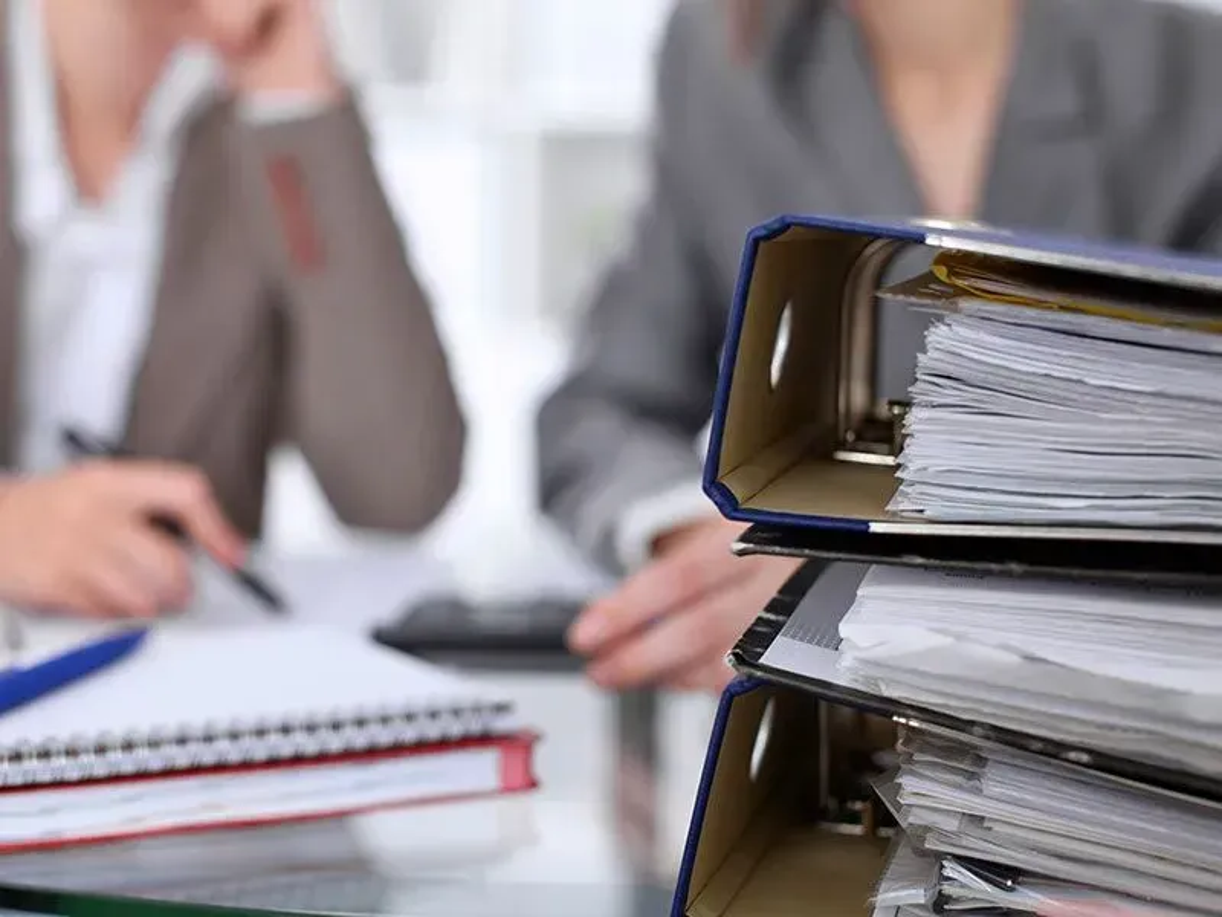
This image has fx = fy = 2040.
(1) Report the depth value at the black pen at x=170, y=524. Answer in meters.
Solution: 0.934 m
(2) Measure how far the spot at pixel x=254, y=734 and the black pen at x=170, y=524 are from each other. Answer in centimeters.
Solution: 33.5 cm
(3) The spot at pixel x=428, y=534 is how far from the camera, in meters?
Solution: 1.058 m
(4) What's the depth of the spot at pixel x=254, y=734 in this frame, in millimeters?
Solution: 616 mm
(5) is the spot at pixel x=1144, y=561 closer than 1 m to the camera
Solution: yes
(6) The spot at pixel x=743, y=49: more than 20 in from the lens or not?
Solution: yes
